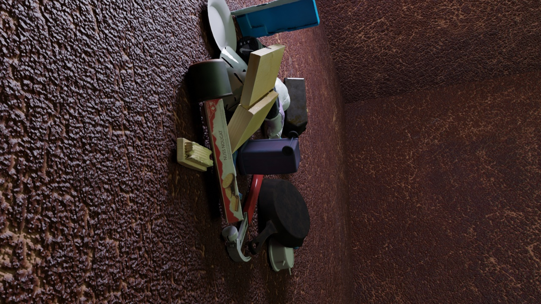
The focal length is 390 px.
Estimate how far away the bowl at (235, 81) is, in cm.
103.5
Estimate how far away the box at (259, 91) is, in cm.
100.2
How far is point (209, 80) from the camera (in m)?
0.832
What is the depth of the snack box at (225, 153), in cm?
87.2
